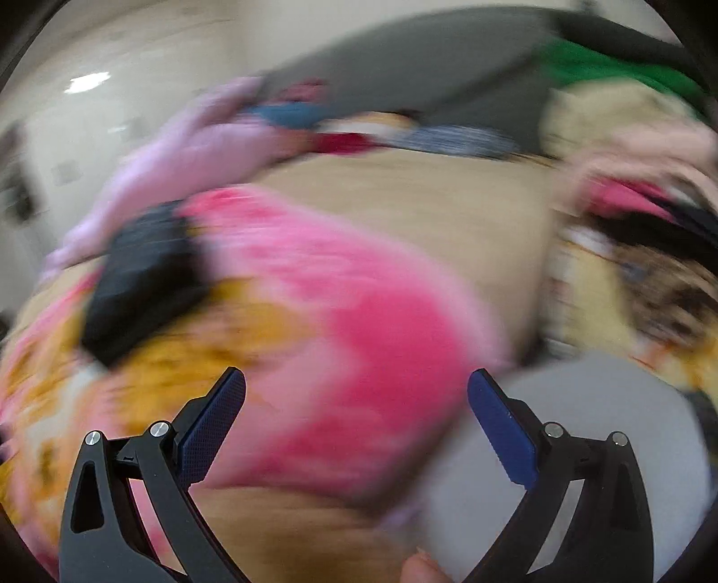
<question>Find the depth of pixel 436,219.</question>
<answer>36.9cm</answer>
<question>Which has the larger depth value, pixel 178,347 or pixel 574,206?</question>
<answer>pixel 574,206</answer>
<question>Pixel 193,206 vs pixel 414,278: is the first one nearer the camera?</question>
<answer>no</answer>
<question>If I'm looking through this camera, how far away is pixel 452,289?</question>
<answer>25.0cm</answer>
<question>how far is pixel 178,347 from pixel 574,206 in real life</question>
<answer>58.4cm</answer>
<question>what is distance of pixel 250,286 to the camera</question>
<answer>29.3cm</answer>
